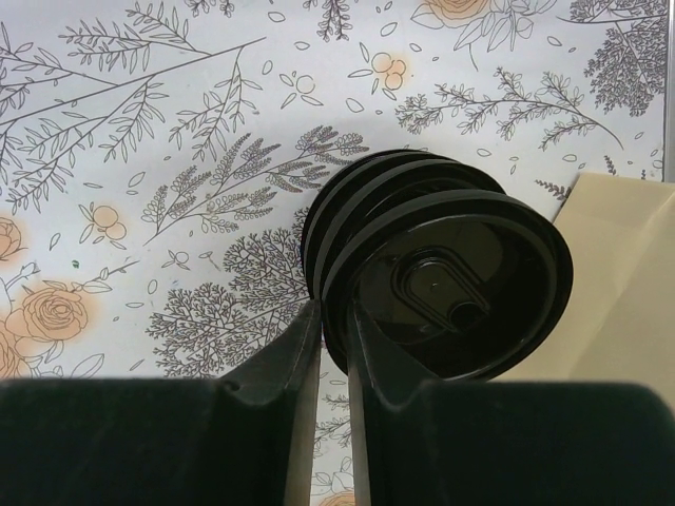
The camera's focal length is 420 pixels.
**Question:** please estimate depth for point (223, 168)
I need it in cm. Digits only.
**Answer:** 18.6

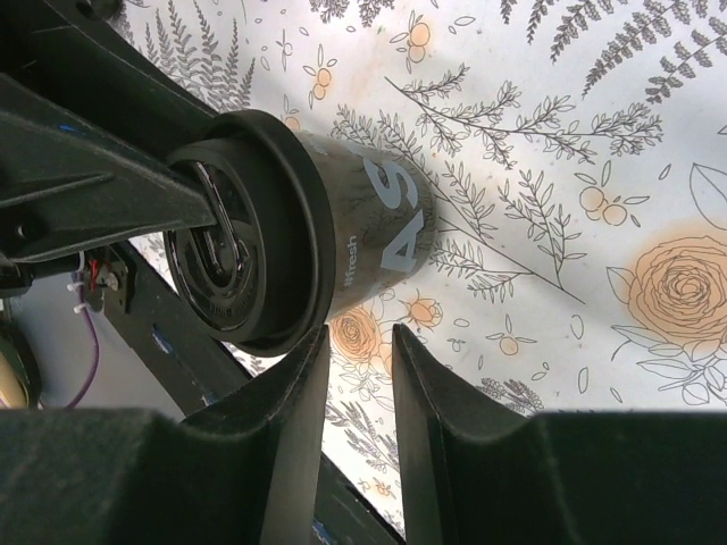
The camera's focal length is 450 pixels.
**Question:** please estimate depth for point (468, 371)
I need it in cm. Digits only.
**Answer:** 23.1

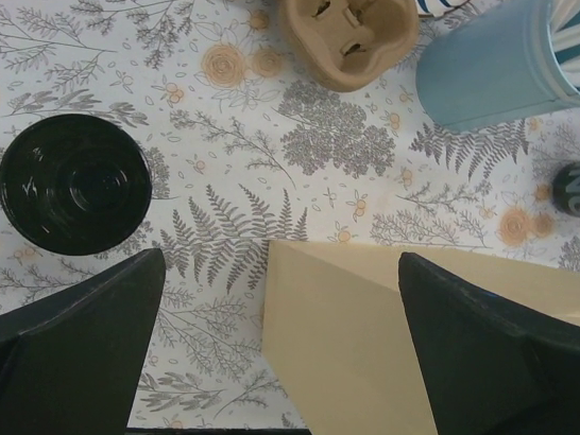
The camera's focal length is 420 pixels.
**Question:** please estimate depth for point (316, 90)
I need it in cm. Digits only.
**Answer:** 40.2

